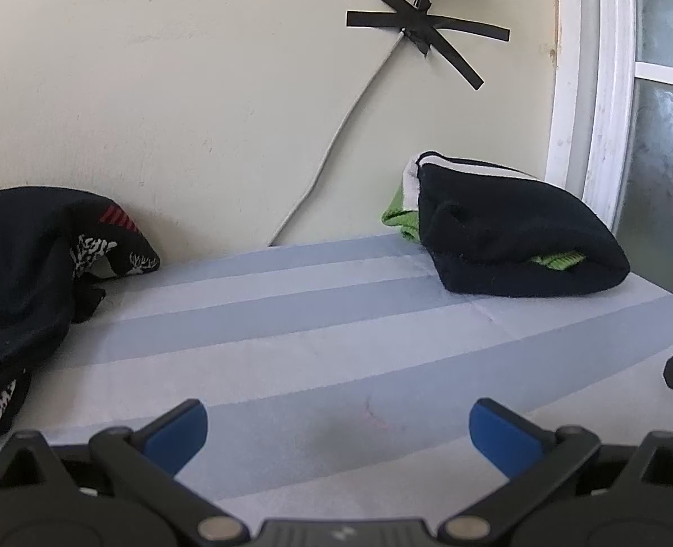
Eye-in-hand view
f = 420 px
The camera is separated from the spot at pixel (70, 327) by 28.0cm.
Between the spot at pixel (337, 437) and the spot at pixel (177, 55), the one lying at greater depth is the spot at pixel (177, 55).
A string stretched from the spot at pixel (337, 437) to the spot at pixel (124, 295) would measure 24.5cm.
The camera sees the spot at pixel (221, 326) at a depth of 28.8cm.
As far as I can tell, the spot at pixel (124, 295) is 33.6cm from the camera.
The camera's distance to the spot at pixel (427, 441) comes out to 18.9cm.
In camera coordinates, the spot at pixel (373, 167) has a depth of 47.3cm.
